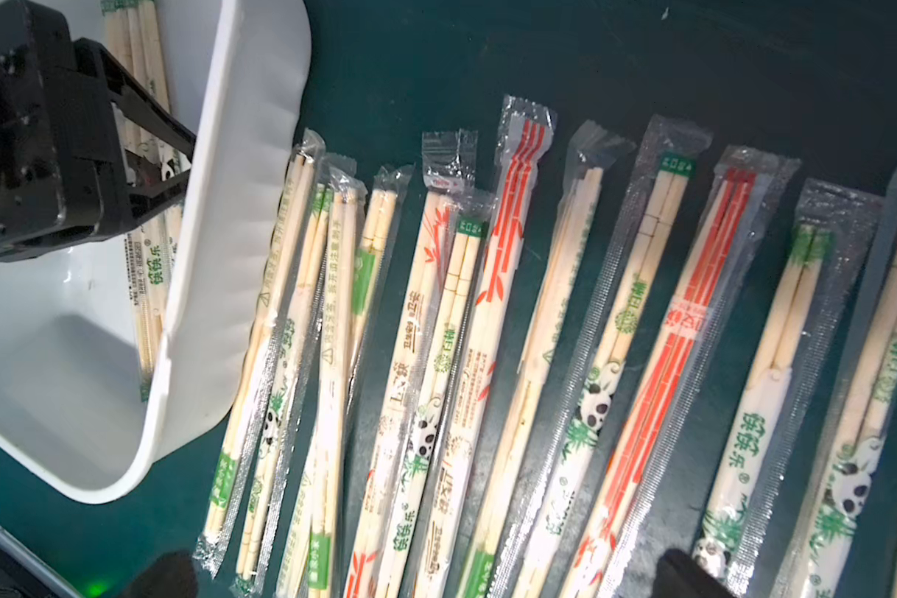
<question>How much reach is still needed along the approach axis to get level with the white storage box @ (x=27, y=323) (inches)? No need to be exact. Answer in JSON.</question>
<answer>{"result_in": 7}</answer>
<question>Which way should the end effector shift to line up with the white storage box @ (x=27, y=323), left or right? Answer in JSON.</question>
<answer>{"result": "left"}</answer>
